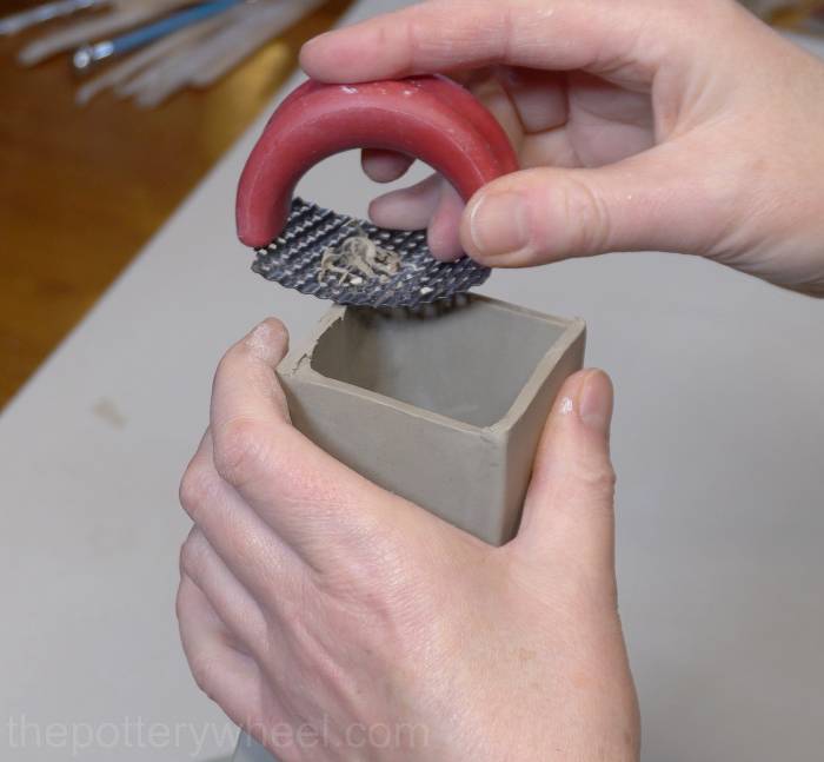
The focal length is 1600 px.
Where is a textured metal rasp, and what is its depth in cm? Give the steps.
Pixel: (370, 292)
Opposite edges: (257, 250), (480, 283)
Size in the image = √((480 - 257)² + (283 - 250)²) = 225 px
Physical size ≈ 5.3 cm
Distance = focal length · physical size / size in the image = 1600 · 5.3 / 225 = 37.7 cm
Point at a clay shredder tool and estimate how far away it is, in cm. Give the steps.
Pixel: (350, 239)
Opposite edges: (253, 265), (484, 107)
Size in the image = √((484 - 253)² + (265 - 107)²) = 280 px
Physical size ≈ 6.3 cm
Distance = focal length · physical size / size in the image = 1600 · 6.3 / 280 = 36.0 cm
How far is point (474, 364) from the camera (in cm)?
37.6
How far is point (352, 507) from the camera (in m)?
0.331
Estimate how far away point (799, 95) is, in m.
0.363
